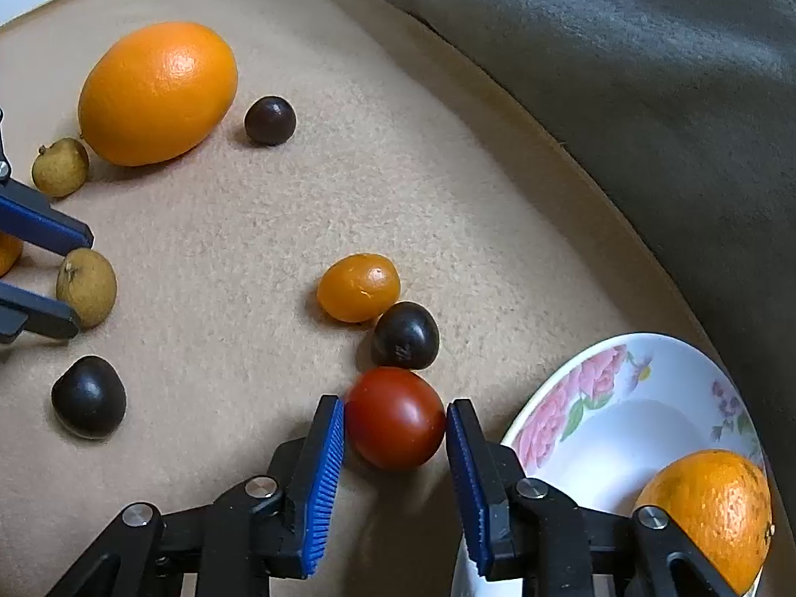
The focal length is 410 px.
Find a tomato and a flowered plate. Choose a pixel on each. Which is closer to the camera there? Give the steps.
Tomato: pixel (393, 415), depth ≈ 11.5 cm
Flowered plate: pixel (639, 401), depth ≈ 14.3 cm
Depths: 11.5 < 14.3
Closer: tomato
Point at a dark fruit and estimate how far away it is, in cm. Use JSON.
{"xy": [88, 397], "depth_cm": 10.1}
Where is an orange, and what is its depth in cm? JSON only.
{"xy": [155, 96], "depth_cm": 12.4}
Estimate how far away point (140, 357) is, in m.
0.127
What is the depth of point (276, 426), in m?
0.130
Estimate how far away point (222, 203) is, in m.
0.158
